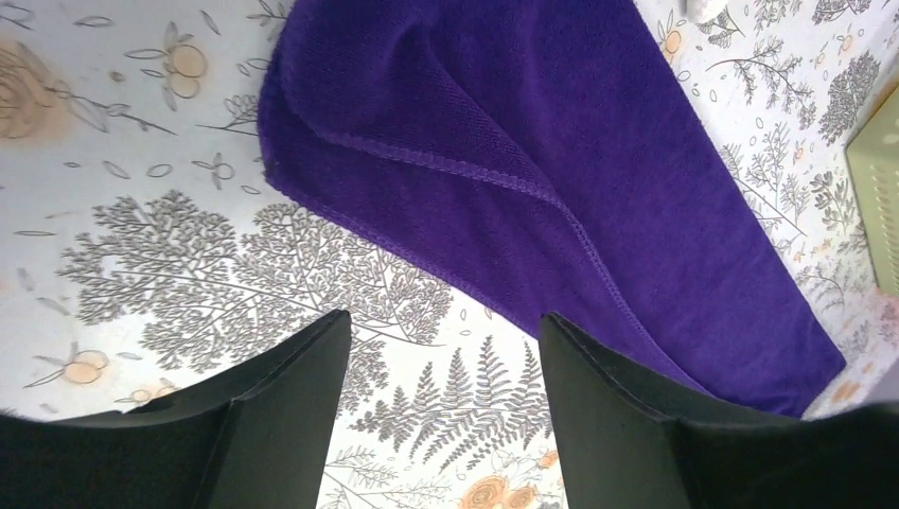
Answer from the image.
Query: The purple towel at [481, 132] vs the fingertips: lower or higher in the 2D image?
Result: higher
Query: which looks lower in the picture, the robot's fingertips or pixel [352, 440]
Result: pixel [352, 440]
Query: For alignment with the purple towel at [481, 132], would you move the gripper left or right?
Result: right
